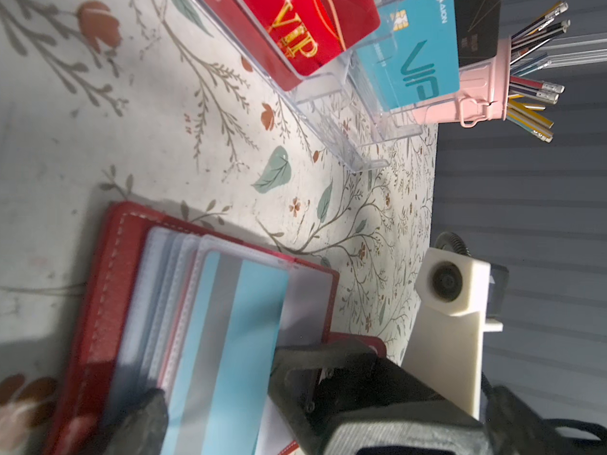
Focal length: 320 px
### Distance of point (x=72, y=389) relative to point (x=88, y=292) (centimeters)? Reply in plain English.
The distance is about 2.3 centimetres.

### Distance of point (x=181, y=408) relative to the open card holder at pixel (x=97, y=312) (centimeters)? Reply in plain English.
The distance is about 4.1 centimetres.

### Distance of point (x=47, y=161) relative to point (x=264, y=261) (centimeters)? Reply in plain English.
The distance is about 7.9 centimetres.

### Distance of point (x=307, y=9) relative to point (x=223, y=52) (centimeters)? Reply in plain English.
The distance is about 3.8 centimetres.

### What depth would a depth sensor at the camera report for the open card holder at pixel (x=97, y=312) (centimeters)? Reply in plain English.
I'd estimate 9.1 centimetres.

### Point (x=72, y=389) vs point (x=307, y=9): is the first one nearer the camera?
yes

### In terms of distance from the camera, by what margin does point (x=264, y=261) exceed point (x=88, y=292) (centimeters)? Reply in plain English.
Roughly 5.0 centimetres farther from the camera.

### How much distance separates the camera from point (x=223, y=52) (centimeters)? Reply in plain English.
The depth is 13.1 centimetres.

